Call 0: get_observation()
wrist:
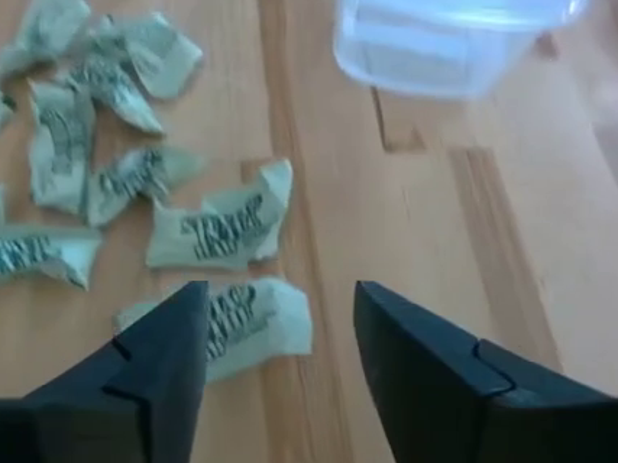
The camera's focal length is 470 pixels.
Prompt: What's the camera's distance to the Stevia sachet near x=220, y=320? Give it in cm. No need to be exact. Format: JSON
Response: {"value_cm": 15}

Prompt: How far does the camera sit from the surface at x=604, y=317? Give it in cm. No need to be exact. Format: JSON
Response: {"value_cm": 17}

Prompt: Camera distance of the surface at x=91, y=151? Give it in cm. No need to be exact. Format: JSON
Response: {"value_cm": 17}

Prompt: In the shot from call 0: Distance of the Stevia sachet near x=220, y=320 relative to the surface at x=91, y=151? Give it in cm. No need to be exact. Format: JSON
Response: {"value_cm": 8}

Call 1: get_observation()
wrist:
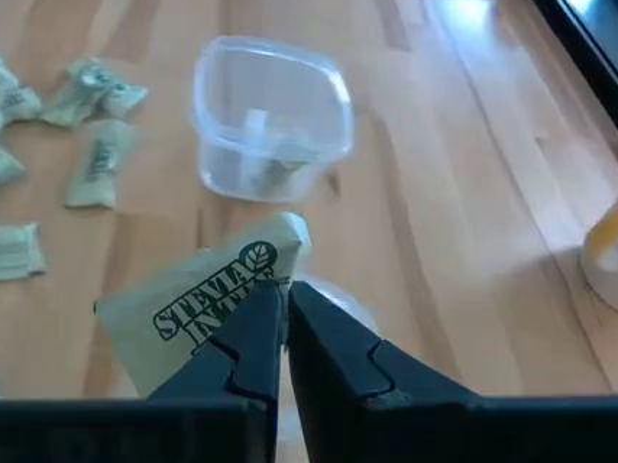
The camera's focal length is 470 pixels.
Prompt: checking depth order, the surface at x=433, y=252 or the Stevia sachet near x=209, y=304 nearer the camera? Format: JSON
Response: {"value": "Stevia sachet near x=209, y=304"}

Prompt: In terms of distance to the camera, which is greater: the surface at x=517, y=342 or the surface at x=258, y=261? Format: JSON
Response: {"value": "surface at x=517, y=342"}

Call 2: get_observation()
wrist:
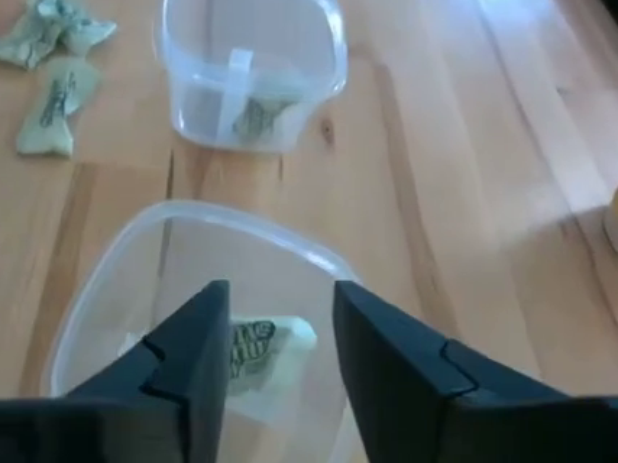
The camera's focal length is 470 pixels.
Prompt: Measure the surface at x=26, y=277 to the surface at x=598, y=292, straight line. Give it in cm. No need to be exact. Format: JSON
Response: {"value_cm": 28}

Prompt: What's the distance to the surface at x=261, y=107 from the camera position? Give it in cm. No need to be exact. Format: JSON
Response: {"value_cm": 20}

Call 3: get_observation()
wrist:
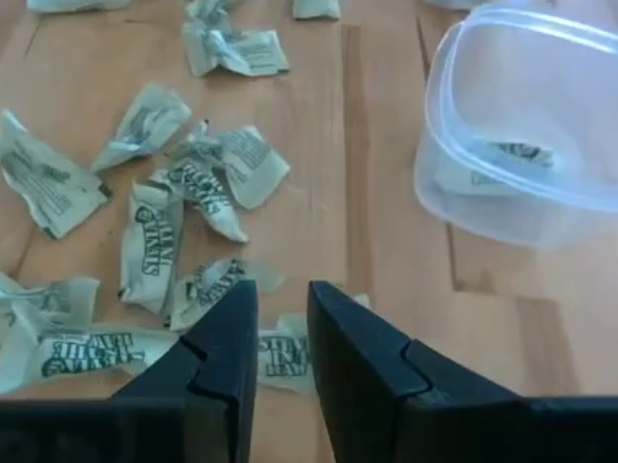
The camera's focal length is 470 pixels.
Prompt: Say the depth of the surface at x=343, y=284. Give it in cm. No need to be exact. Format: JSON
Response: {"value_cm": 19}

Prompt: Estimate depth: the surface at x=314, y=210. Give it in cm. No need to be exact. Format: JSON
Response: {"value_cm": 21}

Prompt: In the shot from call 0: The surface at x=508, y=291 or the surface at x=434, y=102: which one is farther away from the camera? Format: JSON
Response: {"value": "surface at x=434, y=102"}

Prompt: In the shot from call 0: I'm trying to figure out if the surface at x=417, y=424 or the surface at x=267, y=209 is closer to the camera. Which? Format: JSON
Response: {"value": "surface at x=417, y=424"}

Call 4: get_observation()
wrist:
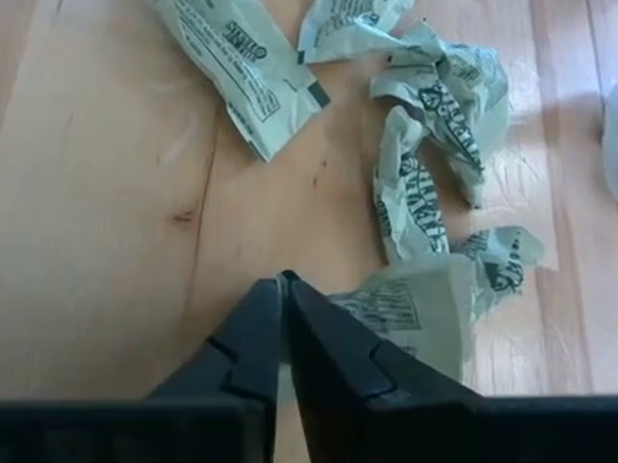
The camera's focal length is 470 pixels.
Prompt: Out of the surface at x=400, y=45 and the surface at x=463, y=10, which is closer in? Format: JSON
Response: {"value": "surface at x=400, y=45"}

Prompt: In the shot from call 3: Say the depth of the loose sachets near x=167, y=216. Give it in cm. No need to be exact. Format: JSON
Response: {"value_cm": 19}

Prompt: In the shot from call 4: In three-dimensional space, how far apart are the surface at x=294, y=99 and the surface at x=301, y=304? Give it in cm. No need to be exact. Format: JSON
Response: {"value_cm": 6}

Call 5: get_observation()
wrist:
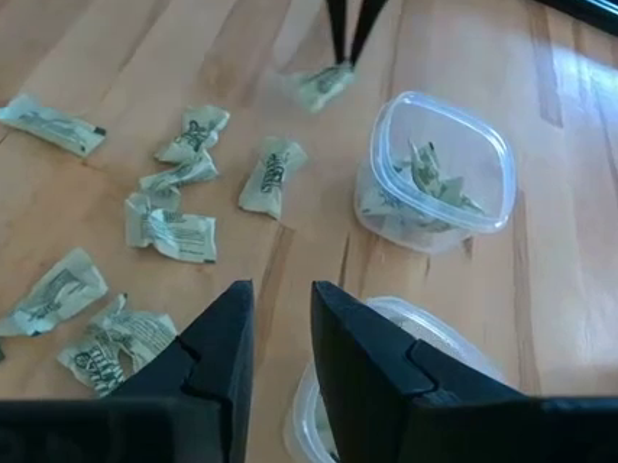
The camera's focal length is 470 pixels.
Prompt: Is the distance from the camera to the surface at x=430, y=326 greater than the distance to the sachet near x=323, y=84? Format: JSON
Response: {"value": false}

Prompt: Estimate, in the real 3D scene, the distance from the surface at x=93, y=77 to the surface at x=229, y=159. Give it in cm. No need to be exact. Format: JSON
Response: {"value_cm": 10}

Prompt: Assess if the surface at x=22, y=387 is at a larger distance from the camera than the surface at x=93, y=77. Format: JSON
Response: {"value": false}

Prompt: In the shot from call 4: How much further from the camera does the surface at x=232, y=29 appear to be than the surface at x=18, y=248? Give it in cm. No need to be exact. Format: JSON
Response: {"value_cm": 3}

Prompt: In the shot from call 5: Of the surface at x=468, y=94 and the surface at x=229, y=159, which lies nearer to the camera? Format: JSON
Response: {"value": "surface at x=229, y=159"}

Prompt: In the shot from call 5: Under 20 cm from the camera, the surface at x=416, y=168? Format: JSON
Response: {"value": false}

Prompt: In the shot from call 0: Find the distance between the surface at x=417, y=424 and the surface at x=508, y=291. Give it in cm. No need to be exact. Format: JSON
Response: {"value_cm": 11}

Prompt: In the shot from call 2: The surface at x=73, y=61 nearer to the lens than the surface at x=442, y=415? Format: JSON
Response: {"value": false}

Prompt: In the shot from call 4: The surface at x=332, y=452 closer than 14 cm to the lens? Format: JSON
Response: {"value": true}

